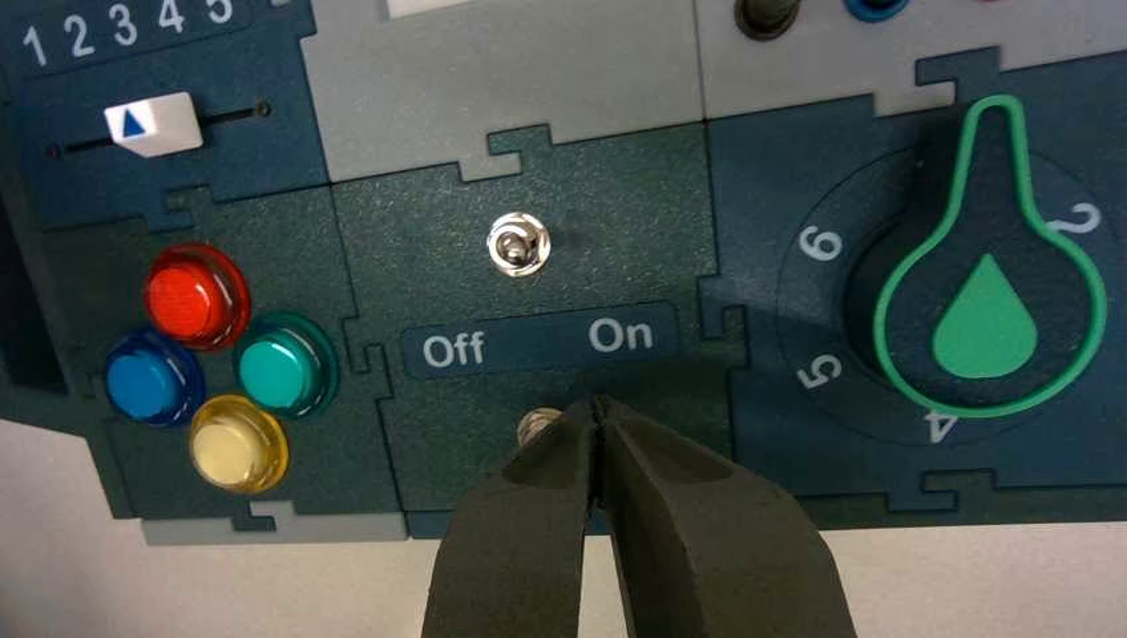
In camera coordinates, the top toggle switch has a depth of 147 mm.
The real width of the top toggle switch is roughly 17 mm.
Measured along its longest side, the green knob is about 54 mm.
